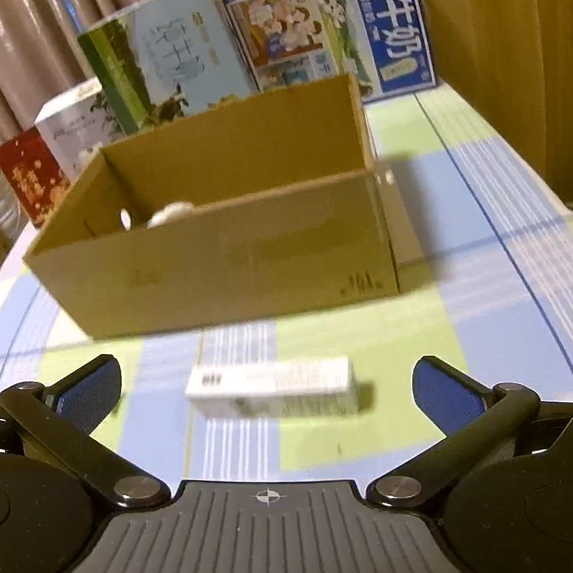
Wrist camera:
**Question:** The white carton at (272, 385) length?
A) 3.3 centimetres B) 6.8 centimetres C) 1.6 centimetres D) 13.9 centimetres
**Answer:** D)

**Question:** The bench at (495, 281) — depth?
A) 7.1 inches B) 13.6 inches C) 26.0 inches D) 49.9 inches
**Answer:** B)

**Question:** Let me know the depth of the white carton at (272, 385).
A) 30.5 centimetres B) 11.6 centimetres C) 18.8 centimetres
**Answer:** A)

